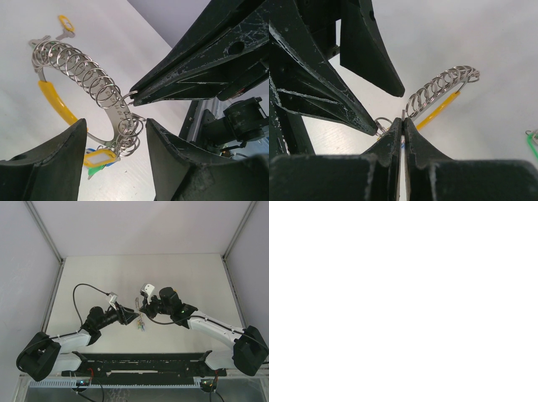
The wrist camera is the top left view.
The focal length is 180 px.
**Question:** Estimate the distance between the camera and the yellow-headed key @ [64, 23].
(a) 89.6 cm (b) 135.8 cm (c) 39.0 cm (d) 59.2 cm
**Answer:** (c) 39.0 cm

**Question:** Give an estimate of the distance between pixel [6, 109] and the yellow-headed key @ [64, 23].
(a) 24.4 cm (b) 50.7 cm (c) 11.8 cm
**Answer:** (a) 24.4 cm

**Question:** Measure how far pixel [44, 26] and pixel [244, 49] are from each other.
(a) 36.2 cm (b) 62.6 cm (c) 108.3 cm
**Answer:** (a) 36.2 cm

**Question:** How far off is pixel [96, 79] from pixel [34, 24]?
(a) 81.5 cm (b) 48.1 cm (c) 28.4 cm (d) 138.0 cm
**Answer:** (c) 28.4 cm

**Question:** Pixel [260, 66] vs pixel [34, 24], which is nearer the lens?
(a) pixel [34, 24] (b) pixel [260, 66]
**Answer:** (b) pixel [260, 66]

